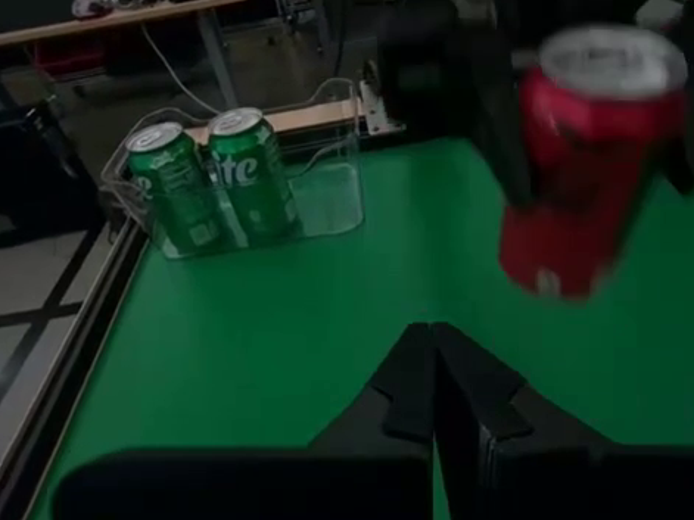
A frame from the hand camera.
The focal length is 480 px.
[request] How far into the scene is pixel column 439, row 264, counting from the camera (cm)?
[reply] roughly 44.8 centimetres
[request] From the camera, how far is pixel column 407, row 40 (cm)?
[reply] roughly 21.7 centimetres
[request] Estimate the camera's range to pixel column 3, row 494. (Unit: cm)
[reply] roughly 34.1 centimetres
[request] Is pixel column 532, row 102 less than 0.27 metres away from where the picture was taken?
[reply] yes
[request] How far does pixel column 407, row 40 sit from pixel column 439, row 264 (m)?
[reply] roughly 0.260 metres
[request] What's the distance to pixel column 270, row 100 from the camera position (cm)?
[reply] roughly 303.7 centimetres
